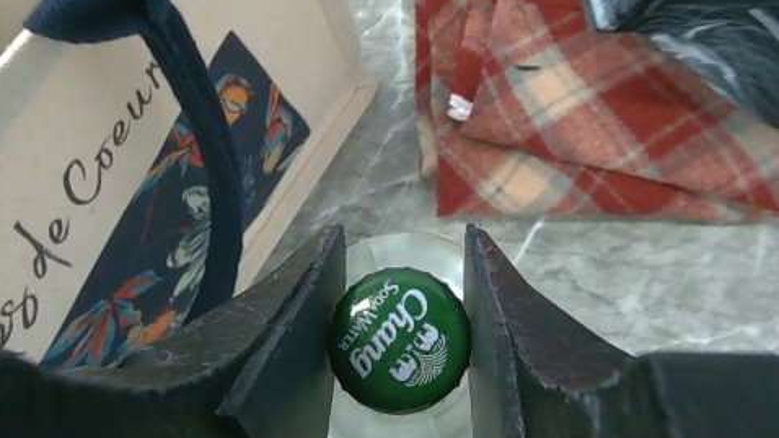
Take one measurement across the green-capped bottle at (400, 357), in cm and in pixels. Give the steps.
Actual size ~ 2.8 cm
Edges: (400, 267), (400, 414)
Size in the image = 414 - 267 = 147 px
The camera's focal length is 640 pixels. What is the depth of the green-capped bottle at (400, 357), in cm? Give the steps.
Depth = focal length * actual size / size in the image = 640 * 2.8 / 147 = 12.2 cm
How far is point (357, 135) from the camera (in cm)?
40.3
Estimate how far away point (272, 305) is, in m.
0.097
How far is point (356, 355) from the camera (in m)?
0.123
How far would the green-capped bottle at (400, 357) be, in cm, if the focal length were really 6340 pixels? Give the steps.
Depth = focal length * actual size / size in the image = 6340 * 2.8 / 147 = 120.8 cm
